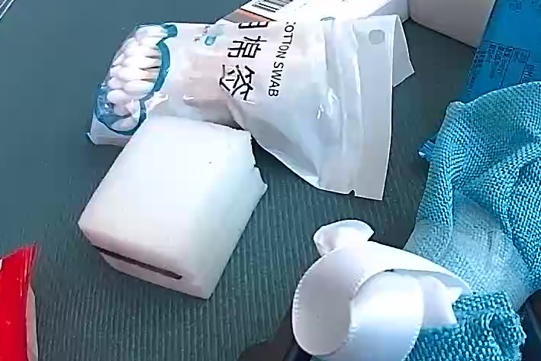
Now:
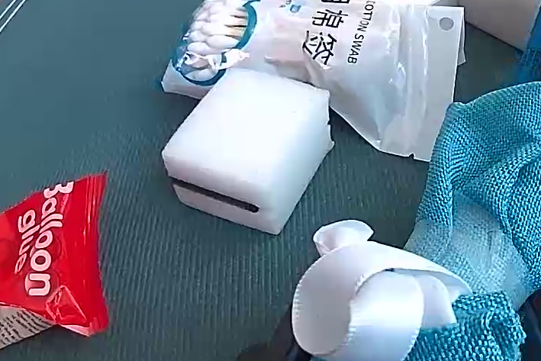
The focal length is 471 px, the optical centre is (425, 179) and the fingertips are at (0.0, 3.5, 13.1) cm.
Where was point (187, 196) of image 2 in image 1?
[114, 263]
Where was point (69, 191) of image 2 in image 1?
out of view
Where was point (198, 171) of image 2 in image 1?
[119, 238]
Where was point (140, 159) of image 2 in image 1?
[72, 223]
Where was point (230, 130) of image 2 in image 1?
[147, 189]
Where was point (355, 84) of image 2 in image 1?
[281, 119]
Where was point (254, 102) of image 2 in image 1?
[169, 154]
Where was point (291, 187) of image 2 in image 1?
[216, 247]
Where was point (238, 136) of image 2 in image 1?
[156, 194]
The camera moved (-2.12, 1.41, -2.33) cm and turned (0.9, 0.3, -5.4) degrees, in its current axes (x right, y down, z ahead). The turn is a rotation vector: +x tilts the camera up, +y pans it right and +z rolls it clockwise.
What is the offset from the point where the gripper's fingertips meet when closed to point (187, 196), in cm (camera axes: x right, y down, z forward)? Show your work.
Same point in image 1: (114, 263)
Lens distortion: too large to triangulate
Depth by eye ≈ 15.3 cm
Right of the camera ≈ -8.5 cm
Down from the camera ≈ 0.6 cm
Offset = (right, down, depth) - fingertips = (-8.5, 0.6, 15.3) - (0.0, 3.5, 13.1) = (-8.5, -2.9, 2.2) cm
Is that point where the fingertips would close? no
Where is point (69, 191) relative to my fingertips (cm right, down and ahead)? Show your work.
Same point in image 1: out of view, so can't triangulate
Depth by eye ≈ 12.6 cm
Right of the camera ≈ -12.0 cm
Down from the camera ≈ 0.4 cm
Offset = (right, down, depth) - fingertips = (-12.0, 0.4, 12.6) - (0.0, 3.5, 13.1) = (-12.0, -3.1, -0.5) cm
Is that point where the fingertips would close? no
